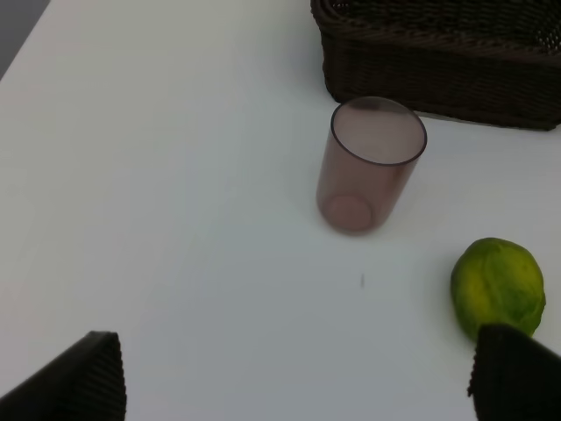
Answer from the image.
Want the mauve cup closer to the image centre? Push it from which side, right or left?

Right

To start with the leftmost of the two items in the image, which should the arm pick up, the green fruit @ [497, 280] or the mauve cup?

The mauve cup

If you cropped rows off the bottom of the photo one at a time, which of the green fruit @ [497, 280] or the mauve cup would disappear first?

The green fruit

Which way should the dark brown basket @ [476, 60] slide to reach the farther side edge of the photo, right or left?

Left

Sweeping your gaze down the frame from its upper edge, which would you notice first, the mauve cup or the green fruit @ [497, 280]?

The mauve cup

